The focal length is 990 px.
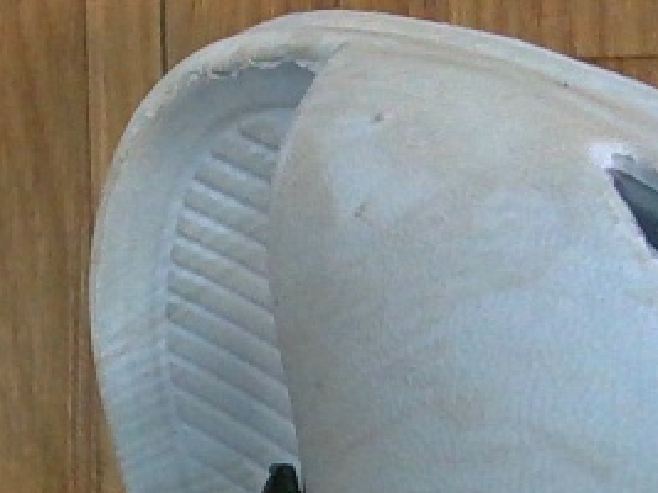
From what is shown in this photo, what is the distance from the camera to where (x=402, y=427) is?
0.070 m

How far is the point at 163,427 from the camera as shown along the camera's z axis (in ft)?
0.544

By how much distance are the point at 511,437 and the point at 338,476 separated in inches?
0.59

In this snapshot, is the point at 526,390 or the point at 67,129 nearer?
the point at 526,390

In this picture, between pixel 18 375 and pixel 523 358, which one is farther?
pixel 18 375

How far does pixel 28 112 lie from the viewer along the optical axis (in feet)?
0.676

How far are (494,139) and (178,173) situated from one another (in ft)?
0.313

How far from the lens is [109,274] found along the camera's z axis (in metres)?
0.171

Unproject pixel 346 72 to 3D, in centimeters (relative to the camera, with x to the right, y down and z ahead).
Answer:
(0.2, -1.8, 10.3)

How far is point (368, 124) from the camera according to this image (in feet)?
0.298

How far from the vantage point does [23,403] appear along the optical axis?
0.690 feet

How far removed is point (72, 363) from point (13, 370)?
1.4 cm

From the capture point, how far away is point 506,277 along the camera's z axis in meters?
0.072

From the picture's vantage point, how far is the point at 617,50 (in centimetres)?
18.7

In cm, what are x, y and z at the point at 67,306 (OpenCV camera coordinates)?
(-5.6, 1.3, 20.7)

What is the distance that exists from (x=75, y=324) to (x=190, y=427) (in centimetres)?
5.6

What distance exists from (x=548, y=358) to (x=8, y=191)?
165 mm

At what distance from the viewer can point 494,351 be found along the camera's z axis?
0.069 m

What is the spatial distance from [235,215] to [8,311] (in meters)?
0.073

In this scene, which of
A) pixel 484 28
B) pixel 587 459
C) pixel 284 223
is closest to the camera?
pixel 587 459

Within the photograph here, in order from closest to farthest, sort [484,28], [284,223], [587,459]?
[587,459]
[284,223]
[484,28]

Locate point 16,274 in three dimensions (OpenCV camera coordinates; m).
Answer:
(-0.068, 0.006, 0.209)

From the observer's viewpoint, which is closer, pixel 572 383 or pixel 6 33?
pixel 572 383
